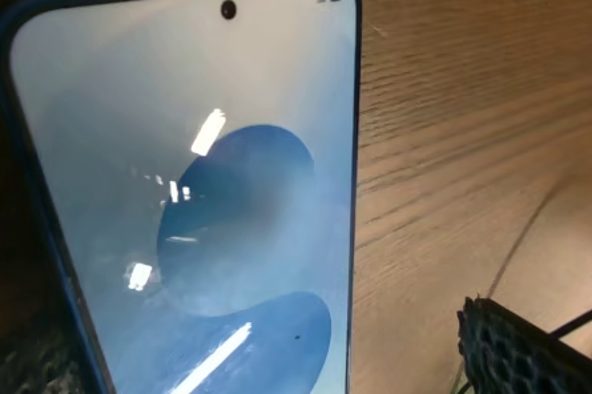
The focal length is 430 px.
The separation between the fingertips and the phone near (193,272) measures 24 millimeters.
